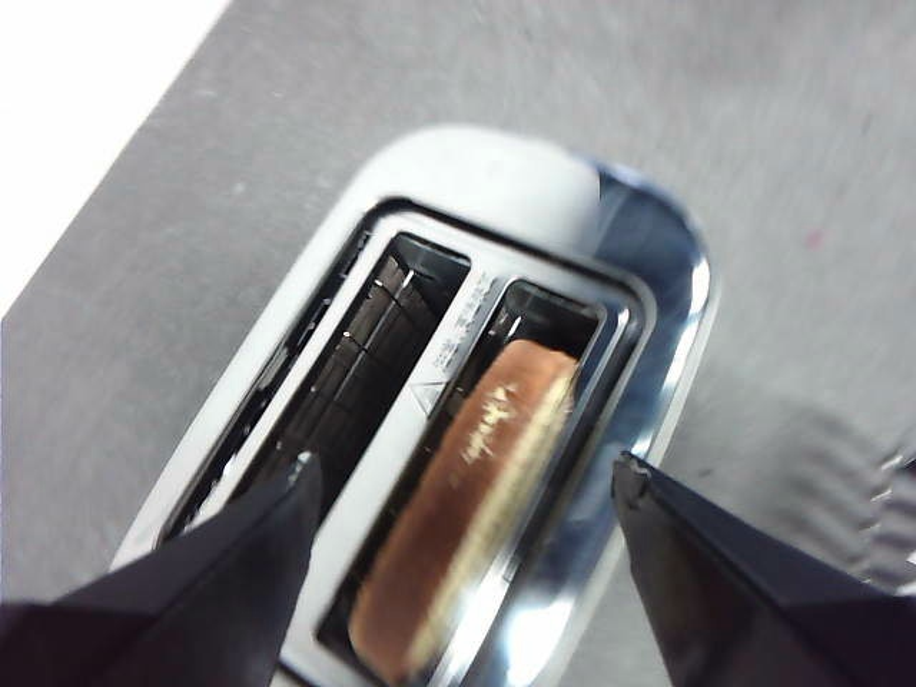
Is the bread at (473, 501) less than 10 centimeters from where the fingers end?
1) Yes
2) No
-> 1
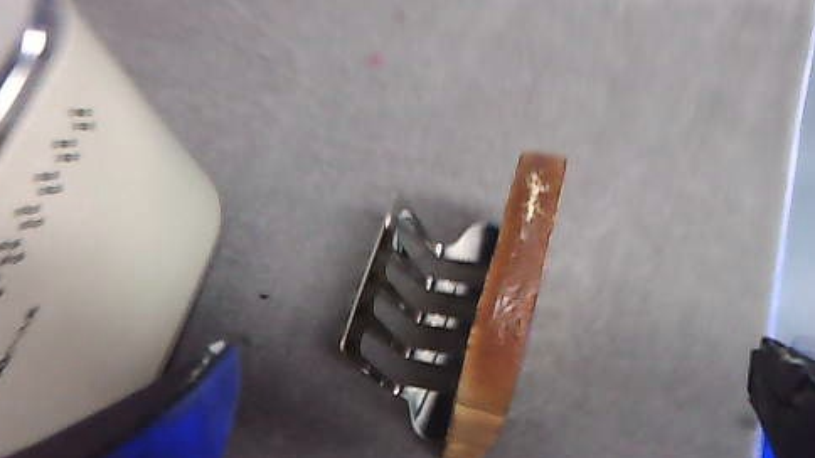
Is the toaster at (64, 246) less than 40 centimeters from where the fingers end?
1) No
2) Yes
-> 2
